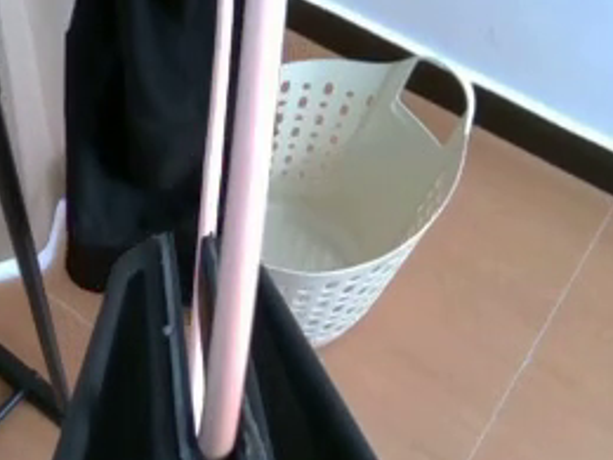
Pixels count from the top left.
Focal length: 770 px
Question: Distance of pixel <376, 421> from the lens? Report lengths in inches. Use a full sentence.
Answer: In this image, the depth of pixel <376, 421> is roughly 50.2 inches.

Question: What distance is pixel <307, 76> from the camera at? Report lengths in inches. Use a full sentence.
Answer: The distance between the lens and pixel <307, 76> is 49.7 inches.

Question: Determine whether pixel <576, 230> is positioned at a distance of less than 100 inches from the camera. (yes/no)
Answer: Yes.

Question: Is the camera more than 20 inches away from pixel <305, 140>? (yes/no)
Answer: Yes.

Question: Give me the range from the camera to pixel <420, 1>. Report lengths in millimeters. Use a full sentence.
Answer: The distance from the camera to pixel <420, 1> is 1535 millimeters.

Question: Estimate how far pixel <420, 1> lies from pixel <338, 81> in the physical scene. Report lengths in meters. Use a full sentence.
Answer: The direct distance between pixel <338, 81> and pixel <420, 1> works out to 0.361 meters.

